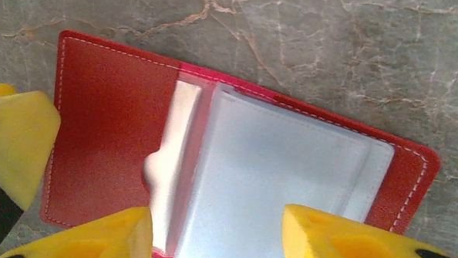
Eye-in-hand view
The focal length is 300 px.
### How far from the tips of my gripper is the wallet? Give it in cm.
roughly 4 centimeters

